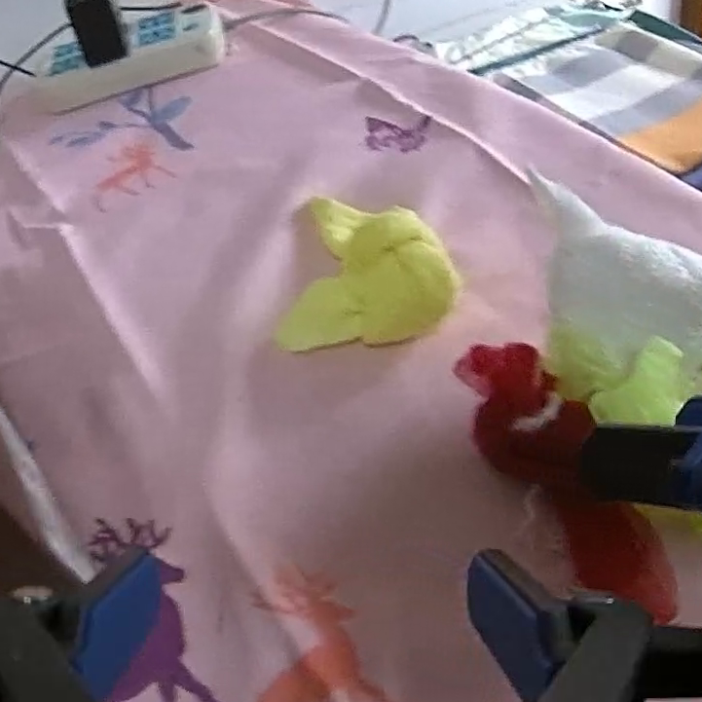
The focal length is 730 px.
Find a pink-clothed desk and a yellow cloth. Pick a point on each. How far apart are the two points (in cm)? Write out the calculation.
Pink-clothed desk: at (205, 344), depth ~ 35.1 cm
Yellow cloth: at (371, 290), depth ~ 31.8 cm
Offset across the image ~ 8.1 cm
Depth offset = 35.1 - 31.8 = 3.3 cm
Distance = sqrt(offset across the image**2 + depth offset**2) = sqrt(8.1**2 + 3.3**2) = 8.7 cm
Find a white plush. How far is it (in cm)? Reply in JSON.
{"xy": [644, 285], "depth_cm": 25.8}
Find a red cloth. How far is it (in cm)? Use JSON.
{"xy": [536, 431], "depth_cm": 25.8}
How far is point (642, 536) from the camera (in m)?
0.254
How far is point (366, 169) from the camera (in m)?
0.429
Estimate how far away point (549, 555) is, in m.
0.257
